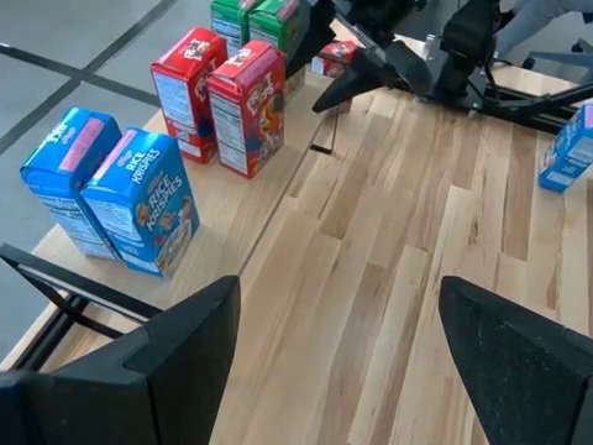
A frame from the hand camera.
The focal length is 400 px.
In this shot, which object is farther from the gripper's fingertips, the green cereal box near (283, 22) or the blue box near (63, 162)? The green cereal box
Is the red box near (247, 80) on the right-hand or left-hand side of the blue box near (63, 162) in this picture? Right
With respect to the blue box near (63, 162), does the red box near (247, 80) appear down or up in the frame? Up
